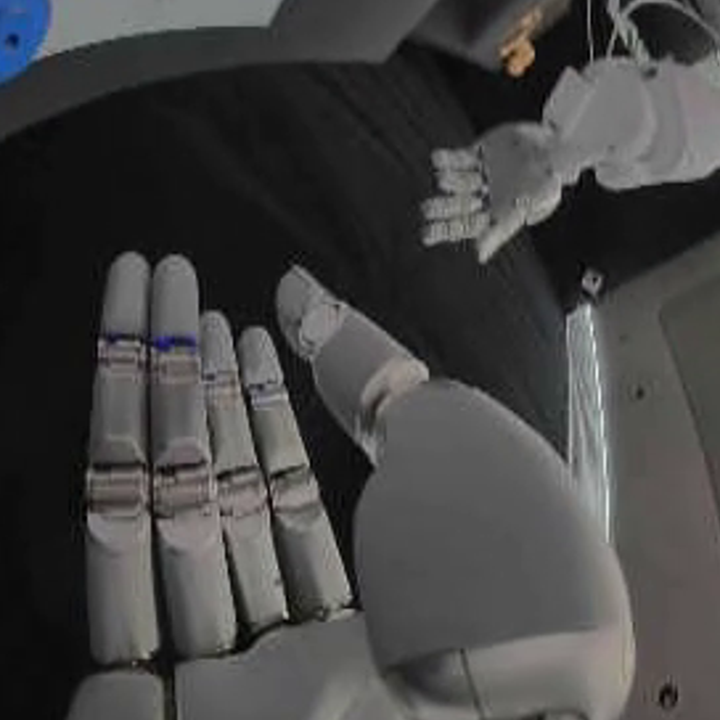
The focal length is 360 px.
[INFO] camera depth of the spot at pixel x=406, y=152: 61 in
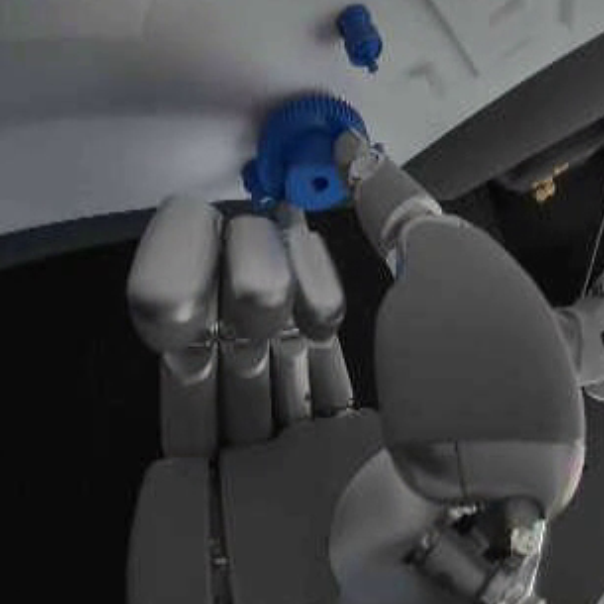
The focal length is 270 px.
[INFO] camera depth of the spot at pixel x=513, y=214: 77 in
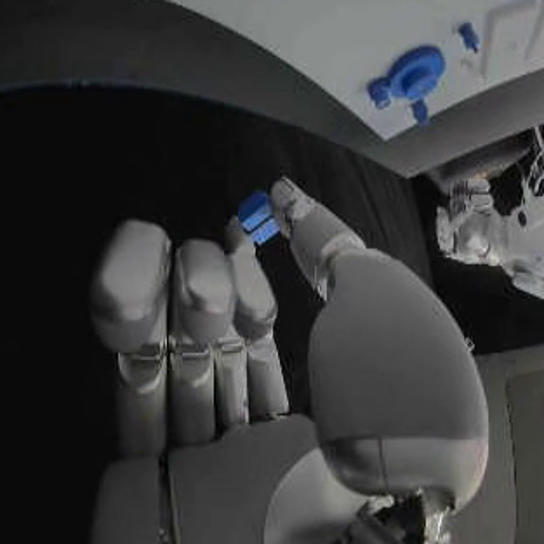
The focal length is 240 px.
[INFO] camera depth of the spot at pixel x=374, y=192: 57 in
